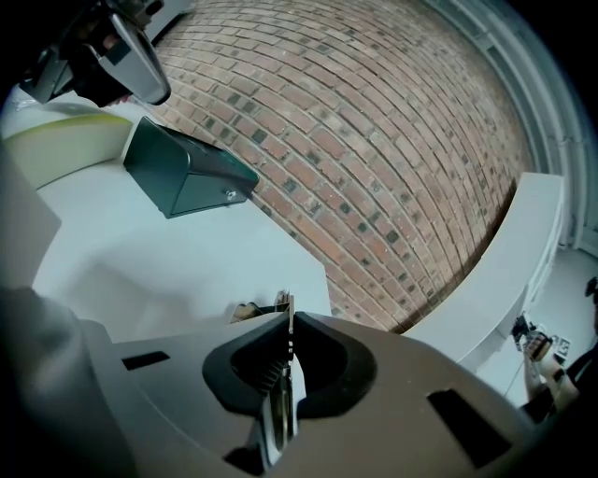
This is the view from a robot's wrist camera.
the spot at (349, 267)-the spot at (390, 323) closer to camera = the spot at (349, 267)
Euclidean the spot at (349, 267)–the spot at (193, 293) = 47.1 centimeters
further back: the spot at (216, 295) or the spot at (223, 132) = the spot at (223, 132)
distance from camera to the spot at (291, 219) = 44.7 centimeters
